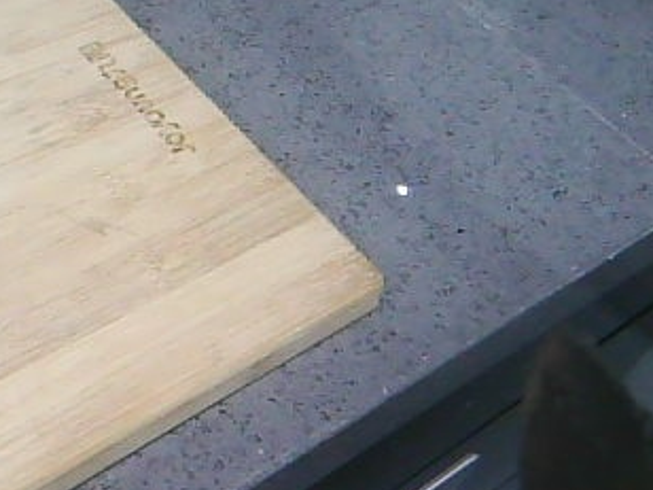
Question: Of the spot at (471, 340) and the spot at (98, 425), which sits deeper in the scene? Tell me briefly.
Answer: The spot at (471, 340).

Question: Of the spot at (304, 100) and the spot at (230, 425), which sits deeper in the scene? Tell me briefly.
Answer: The spot at (304, 100).

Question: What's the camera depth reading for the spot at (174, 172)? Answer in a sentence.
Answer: I'd estimate 374 millimeters.

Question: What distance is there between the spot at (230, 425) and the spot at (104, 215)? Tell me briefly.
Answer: Straight line: 85 millimeters.

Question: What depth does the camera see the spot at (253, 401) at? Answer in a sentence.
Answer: It's about 340 millimeters away.

